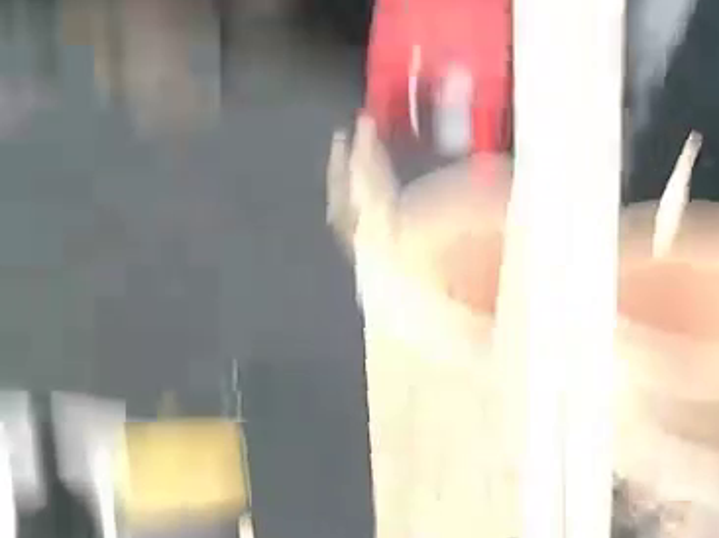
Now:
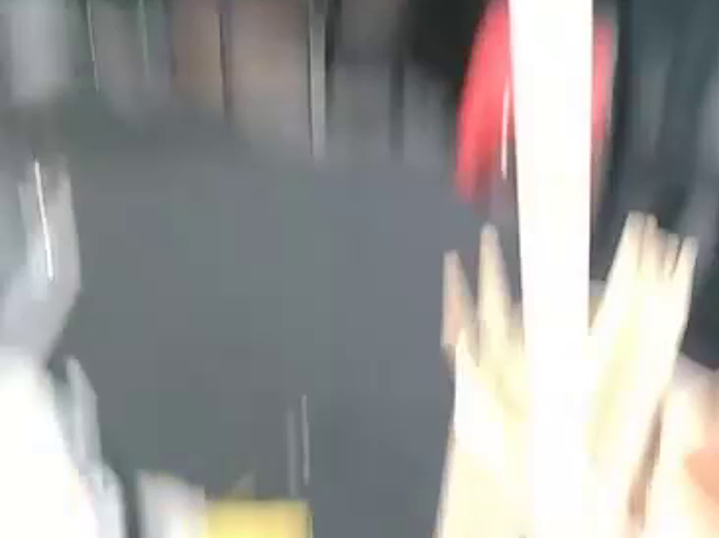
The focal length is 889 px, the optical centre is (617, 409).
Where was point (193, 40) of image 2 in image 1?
[85, 36]
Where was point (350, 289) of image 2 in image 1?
[257, 220]
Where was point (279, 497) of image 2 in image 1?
[206, 415]
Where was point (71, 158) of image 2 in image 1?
out of view
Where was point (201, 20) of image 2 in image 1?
[91, 15]
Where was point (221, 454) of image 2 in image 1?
[140, 385]
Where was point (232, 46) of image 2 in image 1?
[127, 37]
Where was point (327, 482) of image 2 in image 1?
[253, 399]
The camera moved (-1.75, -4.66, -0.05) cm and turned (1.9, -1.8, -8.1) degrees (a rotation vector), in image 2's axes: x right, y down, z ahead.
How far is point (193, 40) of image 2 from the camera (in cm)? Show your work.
Match in image 1: (85, 36)
Lens distortion: small
With the camera's turn undone = (85, 36) rotated by (-1.9, 1.8, 8.1) degrees = (183, 9)
Shift in y = 9 - 40 = -31 px
Pixels from centre = 9 - 409 = -400 px
Depth = (focal length * move down - pixels from centre * move ahead) / shift = (889 * (-4.66) - (-400) * (-0.05)) / (-31) = (-4142.74 - 20) / (-31) = -4162.74 / (-31) = 134.3 cm
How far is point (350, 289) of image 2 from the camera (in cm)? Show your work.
Match in image 1: (257, 220)
Lens distortion: small
With the camera's turn undone = (257, 220) rotated by (-1.9, 1.8, 8.1) degrees = (319, 207)
Shift in y = 207 - 289 = -82 px
Pixels from centre = 207 - 409 = -202 px
Depth = (focal length * move down - pixels from centre * move ahead) / shift = (889 * (-4.66) - (-202) * (-0.05)) / (-82) = (-4142.74 - 10.1) / (-82) = -4152.84 / (-82) = 50.6 cm
